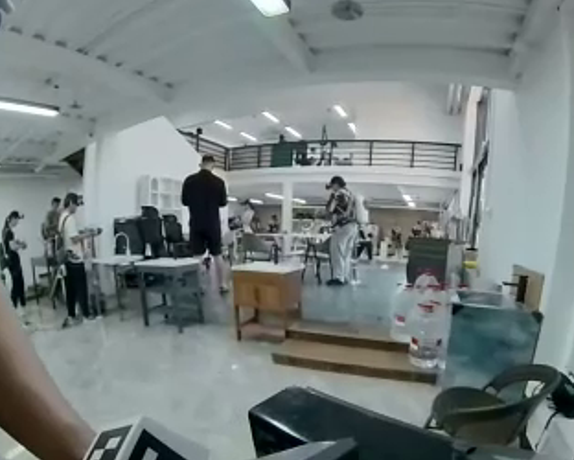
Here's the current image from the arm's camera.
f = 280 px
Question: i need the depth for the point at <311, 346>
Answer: 90.7 in.

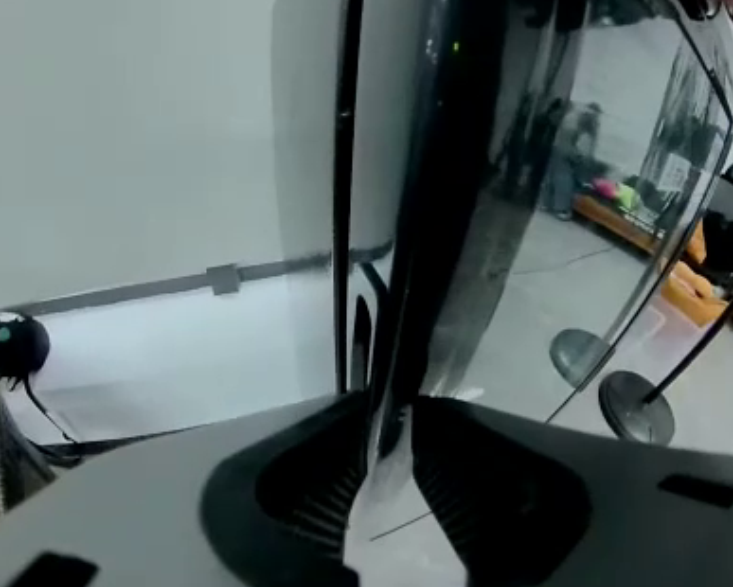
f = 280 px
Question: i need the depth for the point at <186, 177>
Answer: 22.4 in.

